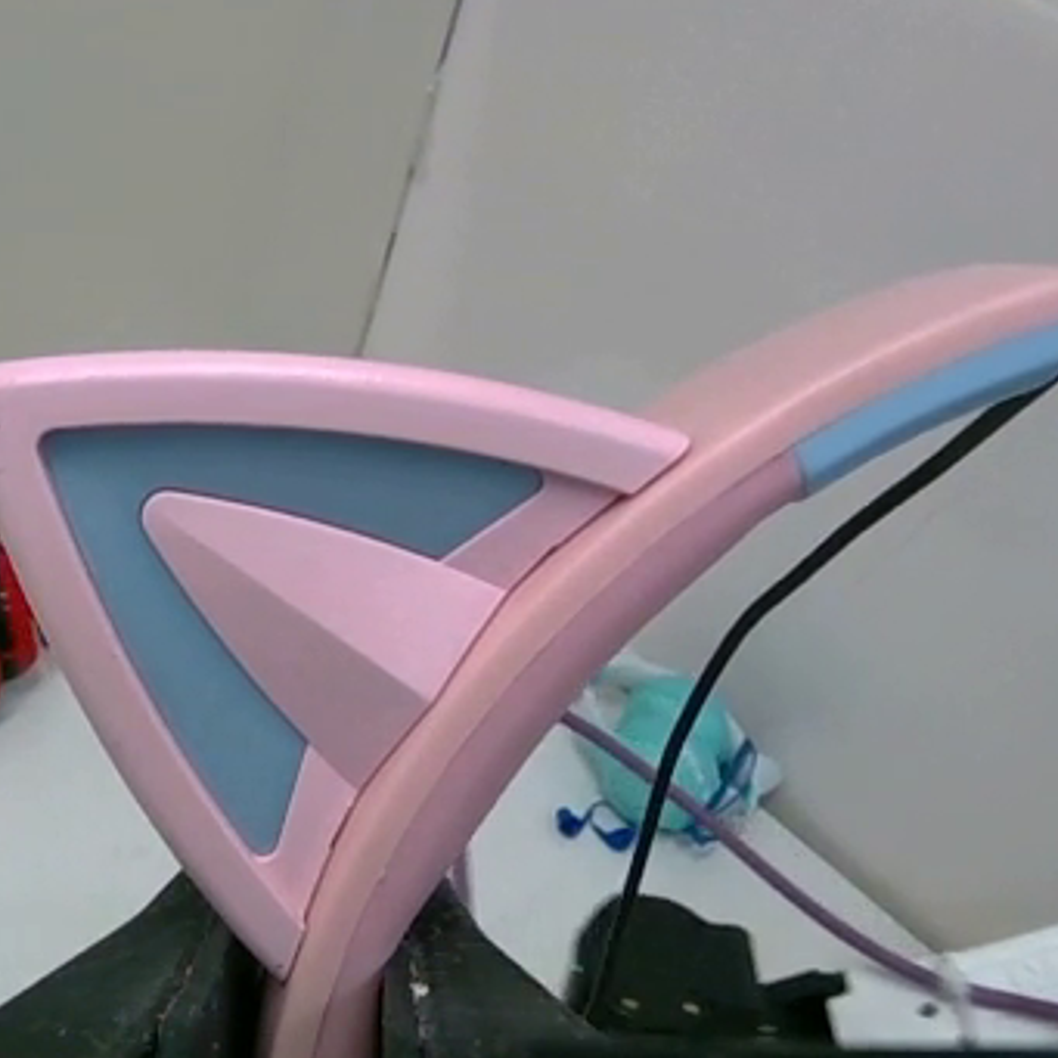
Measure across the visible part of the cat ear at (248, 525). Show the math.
Actual size ≈ 3.9 cm
Edge pixels: (34, 361), (447, 679)
Size in pixels = √((447 − 34)² + (679 − 361)²) = 521 px
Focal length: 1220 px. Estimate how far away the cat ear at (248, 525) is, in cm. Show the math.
Distance from the camera = focal length × actual size ÷ size in pixels = 1220 × 3.9 ÷ 521 = 9.1 cm
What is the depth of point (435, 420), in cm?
8.9
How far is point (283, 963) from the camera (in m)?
0.100
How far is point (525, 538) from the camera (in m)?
0.093
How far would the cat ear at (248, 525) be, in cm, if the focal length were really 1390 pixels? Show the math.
Distance from the camera = focal length × actual size ÷ size in pixels = 1390 × 3.9 ÷ 521 = 10.4 cm
